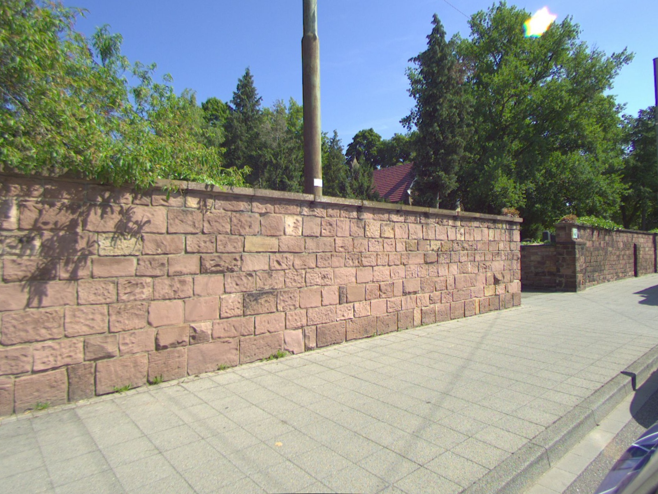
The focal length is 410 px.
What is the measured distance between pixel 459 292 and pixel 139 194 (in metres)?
5.82

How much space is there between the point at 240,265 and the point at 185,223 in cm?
77

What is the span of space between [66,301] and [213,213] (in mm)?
1572

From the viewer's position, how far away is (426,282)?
6.96m

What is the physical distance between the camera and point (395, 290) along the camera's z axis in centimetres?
643

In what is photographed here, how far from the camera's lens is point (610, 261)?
1541 centimetres

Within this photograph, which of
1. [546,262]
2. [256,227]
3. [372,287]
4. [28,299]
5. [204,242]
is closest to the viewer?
[28,299]

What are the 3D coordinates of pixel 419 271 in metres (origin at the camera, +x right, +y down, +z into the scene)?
(1.51, 0.38, 6.88)

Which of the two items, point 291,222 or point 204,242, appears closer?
point 204,242

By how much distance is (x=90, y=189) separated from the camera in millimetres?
3578

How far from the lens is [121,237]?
12.3 feet

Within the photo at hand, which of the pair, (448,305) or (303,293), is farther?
(448,305)

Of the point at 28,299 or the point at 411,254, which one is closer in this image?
the point at 28,299

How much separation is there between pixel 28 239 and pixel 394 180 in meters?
49.2

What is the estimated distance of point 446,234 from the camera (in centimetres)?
742

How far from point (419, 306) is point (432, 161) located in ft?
42.7

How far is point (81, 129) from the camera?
3489mm

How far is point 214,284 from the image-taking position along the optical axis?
4368mm

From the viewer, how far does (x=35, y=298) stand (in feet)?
10.9

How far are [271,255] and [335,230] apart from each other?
1.11 m

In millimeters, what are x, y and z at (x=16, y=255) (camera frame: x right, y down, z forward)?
(-2518, 64, 3218)

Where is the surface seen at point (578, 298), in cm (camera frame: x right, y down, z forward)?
(666, 131, 1111)

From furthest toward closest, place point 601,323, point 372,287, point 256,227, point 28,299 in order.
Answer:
1. point 601,323
2. point 372,287
3. point 256,227
4. point 28,299
